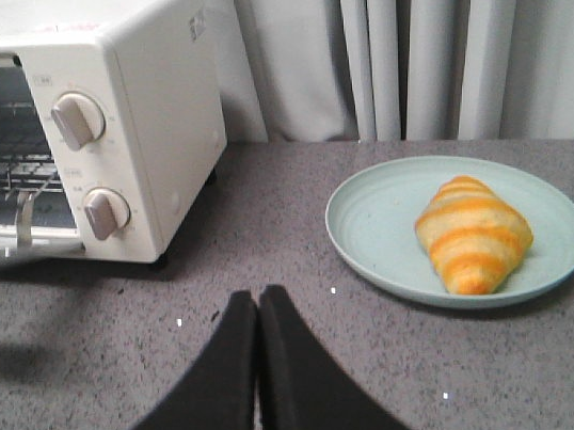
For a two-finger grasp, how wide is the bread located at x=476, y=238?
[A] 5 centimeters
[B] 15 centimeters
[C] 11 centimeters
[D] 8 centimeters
[D] 8 centimeters
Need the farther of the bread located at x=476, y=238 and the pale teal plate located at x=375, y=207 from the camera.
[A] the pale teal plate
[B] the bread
[A] the pale teal plate
